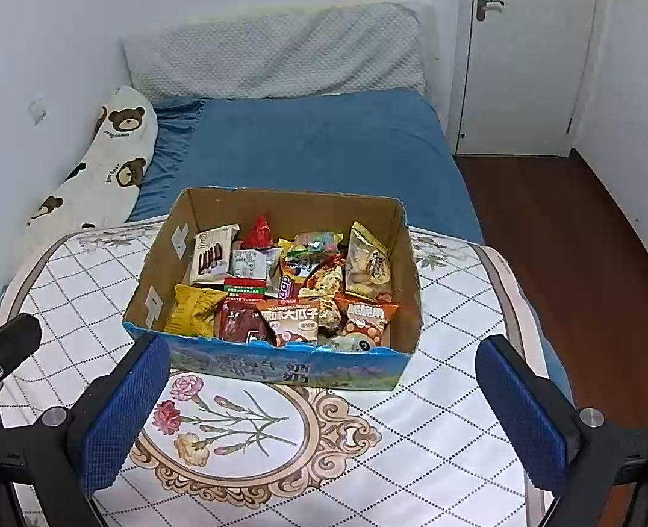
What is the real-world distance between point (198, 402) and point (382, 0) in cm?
169.8

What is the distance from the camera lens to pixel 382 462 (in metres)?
0.417

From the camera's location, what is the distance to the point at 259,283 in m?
0.536

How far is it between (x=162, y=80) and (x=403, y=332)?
178.2 cm

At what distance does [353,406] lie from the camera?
462 millimetres

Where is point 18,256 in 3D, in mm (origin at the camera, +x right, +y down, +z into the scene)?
(-1108, 7, 1016)

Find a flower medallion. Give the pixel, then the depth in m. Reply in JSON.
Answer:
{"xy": [233, 430], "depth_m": 0.455}

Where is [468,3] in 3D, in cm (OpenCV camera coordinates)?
(68.5, -118.3, 131.4)

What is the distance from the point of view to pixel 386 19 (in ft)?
4.639

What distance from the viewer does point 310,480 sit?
1.346 feet

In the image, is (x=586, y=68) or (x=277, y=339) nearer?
(x=277, y=339)

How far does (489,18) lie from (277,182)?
129.1 centimetres

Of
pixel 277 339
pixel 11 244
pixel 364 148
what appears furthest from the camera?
pixel 364 148

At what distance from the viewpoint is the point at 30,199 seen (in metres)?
1.068

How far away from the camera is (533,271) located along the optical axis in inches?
58.95

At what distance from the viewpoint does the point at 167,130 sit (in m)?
1.563

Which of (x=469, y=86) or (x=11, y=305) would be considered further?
(x=469, y=86)

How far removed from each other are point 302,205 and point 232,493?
432 millimetres
